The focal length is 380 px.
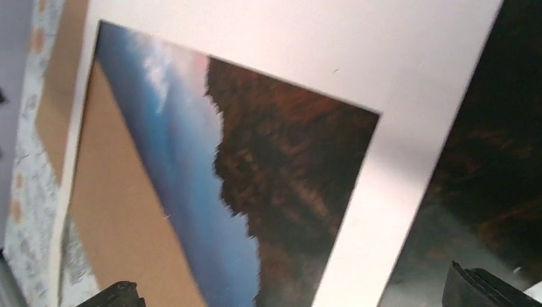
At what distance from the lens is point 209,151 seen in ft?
0.671

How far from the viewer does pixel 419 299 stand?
12.8cm

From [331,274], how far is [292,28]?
4.20 inches

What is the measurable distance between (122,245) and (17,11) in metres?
0.344

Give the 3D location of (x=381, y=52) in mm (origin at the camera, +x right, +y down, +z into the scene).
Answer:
(41, -37, 138)

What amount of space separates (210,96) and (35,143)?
30.3 cm

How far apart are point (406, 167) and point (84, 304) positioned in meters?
0.105

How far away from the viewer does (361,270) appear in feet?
0.462

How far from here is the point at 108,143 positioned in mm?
287

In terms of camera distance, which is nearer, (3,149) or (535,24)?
(535,24)

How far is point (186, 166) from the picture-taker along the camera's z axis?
218 mm

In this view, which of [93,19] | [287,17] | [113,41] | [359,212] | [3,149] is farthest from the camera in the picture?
[3,149]

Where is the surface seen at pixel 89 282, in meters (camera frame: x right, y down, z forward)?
(-0.152, 0.109, 0.316)

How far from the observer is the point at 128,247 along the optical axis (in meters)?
0.263

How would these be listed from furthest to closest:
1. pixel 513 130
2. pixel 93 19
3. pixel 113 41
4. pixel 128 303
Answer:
pixel 93 19 → pixel 113 41 → pixel 513 130 → pixel 128 303

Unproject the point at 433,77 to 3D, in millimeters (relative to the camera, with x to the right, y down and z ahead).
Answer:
(55, -26, 125)

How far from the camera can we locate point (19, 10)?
44.8 centimetres

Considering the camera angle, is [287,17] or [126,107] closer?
[287,17]

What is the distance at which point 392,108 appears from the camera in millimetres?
135

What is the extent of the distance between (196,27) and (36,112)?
0.287 m

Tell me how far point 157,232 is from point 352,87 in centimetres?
15.8

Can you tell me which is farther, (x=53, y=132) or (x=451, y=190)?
(x=53, y=132)

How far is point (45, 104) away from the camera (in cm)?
38.7
